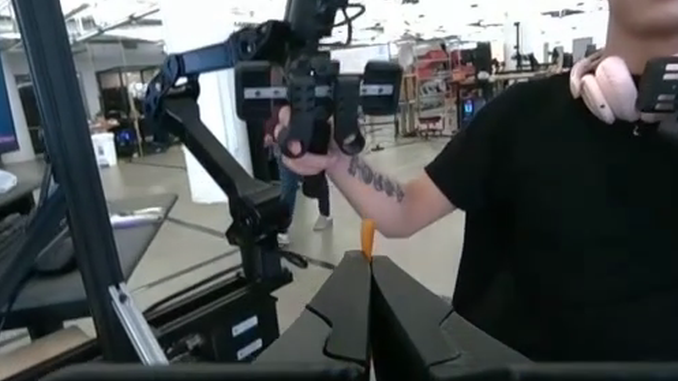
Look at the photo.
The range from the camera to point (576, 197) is 55.1 centimetres.
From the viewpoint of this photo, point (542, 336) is 57.6 centimetres away.
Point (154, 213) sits 93.5 centimetres from the camera.
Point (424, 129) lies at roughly 530.7 centimetres from the camera.
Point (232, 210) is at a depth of 68.2 centimetres.
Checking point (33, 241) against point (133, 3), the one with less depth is point (33, 241).
